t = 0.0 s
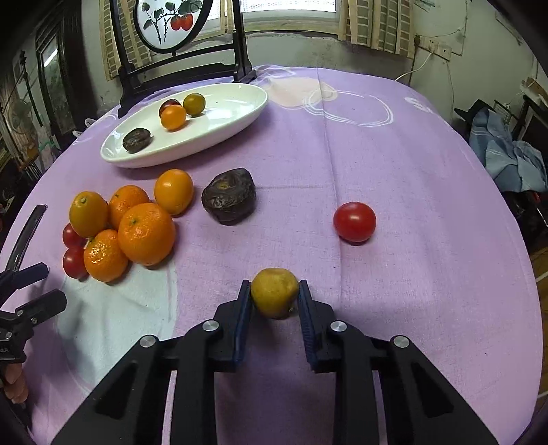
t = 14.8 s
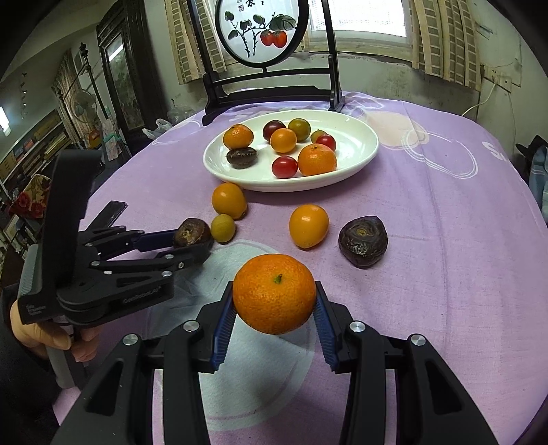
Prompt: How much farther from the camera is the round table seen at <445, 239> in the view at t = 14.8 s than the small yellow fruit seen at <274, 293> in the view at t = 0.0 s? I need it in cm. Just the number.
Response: 5.7

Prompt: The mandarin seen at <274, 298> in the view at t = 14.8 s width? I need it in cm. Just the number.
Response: 4.2

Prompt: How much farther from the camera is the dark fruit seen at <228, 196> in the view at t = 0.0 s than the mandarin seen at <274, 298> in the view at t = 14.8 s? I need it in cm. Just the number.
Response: 5.7

